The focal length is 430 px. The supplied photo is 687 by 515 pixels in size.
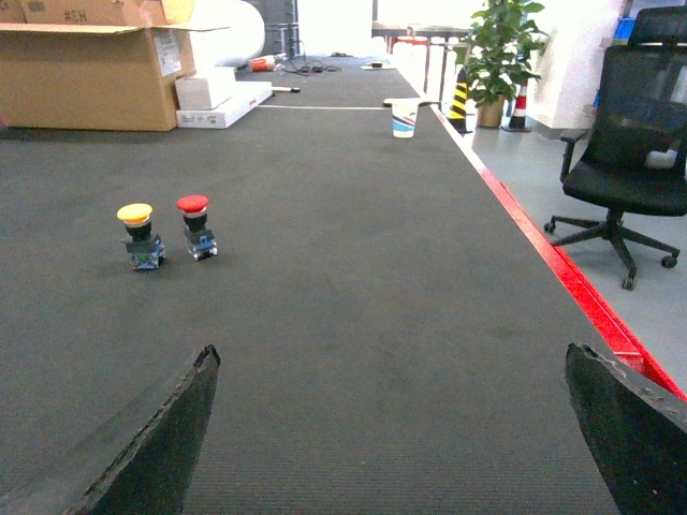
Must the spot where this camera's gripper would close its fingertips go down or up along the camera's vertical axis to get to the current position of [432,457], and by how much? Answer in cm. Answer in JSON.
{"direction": "down", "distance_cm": 12.2}

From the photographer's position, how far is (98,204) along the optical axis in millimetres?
732

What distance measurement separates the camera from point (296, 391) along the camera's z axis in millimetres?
379

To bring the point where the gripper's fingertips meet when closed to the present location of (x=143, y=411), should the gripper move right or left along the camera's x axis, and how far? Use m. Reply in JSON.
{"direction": "left", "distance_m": 0.045}

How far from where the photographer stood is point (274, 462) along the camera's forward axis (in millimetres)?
322

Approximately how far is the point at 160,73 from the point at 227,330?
91.4 cm

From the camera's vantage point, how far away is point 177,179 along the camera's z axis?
844 mm

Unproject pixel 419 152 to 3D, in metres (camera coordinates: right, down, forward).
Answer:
(0.161, -0.269, 1.018)

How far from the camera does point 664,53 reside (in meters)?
1.926

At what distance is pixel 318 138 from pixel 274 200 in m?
0.411

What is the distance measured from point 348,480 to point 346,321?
0.179 meters

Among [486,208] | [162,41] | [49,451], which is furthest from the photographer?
[162,41]

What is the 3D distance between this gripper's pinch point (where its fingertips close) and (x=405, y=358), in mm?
325

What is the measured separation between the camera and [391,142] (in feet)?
3.562

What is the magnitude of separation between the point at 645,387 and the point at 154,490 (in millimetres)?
92

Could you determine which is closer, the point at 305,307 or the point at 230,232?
the point at 305,307

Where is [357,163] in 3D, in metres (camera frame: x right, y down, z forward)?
(0.015, -0.226, 0.942)

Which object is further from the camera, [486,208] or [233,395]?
[486,208]

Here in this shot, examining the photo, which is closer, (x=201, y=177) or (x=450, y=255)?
(x=450, y=255)

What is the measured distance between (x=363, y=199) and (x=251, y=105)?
81.8 cm

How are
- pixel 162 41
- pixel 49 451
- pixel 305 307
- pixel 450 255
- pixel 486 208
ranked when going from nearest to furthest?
pixel 49 451 → pixel 305 307 → pixel 450 255 → pixel 486 208 → pixel 162 41

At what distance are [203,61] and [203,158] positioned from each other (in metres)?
0.604

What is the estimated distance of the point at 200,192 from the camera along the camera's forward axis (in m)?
0.784

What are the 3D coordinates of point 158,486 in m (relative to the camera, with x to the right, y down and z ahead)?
(-0.033, 0.038, 0.075)

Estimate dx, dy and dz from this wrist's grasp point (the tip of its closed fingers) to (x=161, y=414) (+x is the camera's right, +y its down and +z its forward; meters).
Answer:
(-0.042, 0.003, -0.027)

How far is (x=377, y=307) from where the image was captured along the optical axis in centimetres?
48.6

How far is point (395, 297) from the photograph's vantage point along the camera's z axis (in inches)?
19.89
